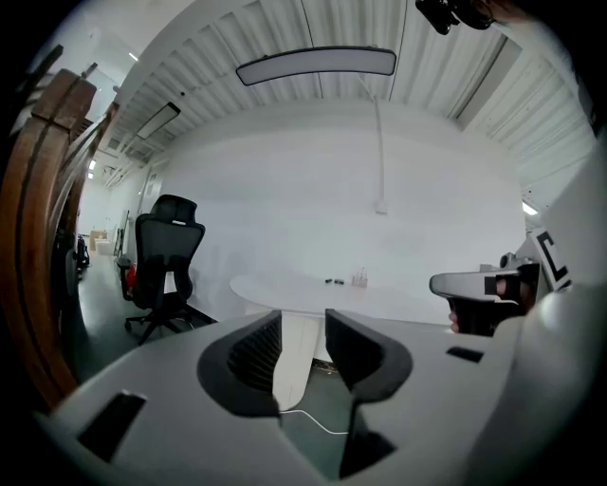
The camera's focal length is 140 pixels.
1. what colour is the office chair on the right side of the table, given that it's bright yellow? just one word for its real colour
black
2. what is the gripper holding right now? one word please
nothing
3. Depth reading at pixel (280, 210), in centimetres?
109.5
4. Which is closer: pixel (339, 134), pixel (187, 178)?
pixel (339, 134)
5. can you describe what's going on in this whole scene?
it's a wide fisheye view of a plain room with white walls and a ribbed white ceiling with long lights. a white table with a few small items on it stands against the wall, with an office chair off to the left and something wooden at the left edge. the gripper's jaws are in the foreground, and part of another handheld device shows on the right.
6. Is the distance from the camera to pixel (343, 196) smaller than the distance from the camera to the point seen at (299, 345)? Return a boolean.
False
